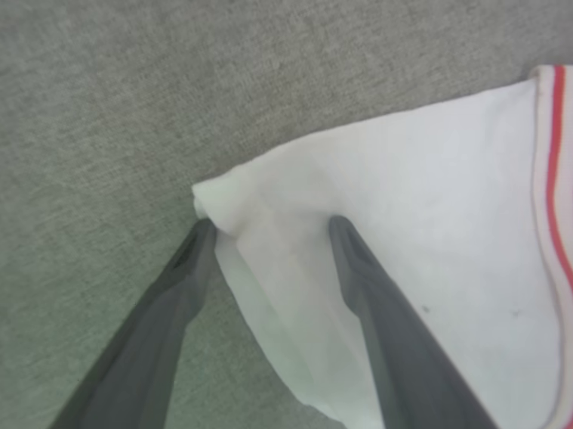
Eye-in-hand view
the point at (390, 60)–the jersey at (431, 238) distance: 6.1 centimeters.
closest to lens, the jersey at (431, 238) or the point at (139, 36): The point at (139, 36).
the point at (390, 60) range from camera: 8.5 centimeters.
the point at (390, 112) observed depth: 9.0 centimeters.
